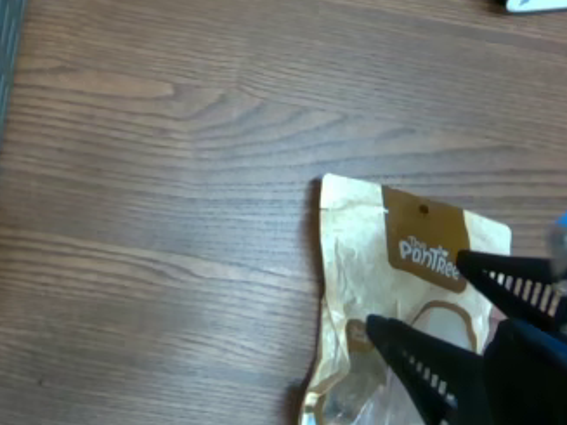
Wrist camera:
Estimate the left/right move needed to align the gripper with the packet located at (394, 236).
right 12.4 centimeters
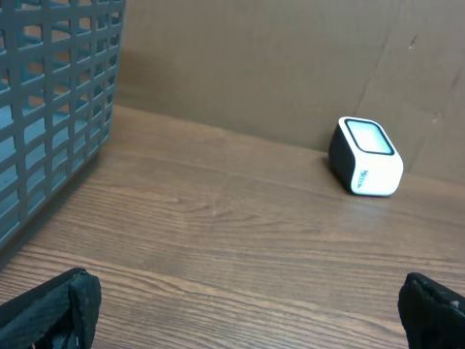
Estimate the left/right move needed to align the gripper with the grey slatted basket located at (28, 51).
left 14.3 centimeters
